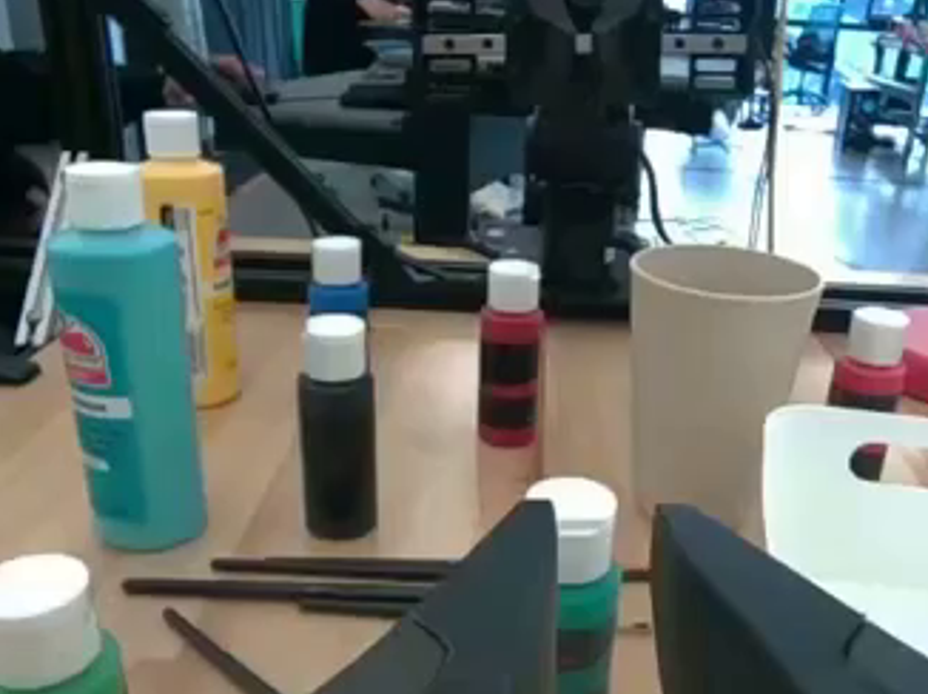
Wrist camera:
<question>How far forward along the gripper's axis does the black bottle at (x=331, y=382) sit relative to the gripper's fingertips?</question>
<answer>27 centimeters</answer>
<question>Estimate how far the beige cup sits to the left or right of the gripper tips.</question>
<answer>7 centimeters right</answer>
<question>Should the end effector go left or right so it's aligned with the blue bottle at (x=118, y=288)?</question>
<answer>left</answer>
<question>Along the direction of approach, how far does the beige cup lie ahead of the tips?</question>
<answer>30 centimeters</answer>
<question>Test item: indicate whether the black bottle at (x=331, y=382) is located left or right of the gripper.</question>
<answer>left</answer>
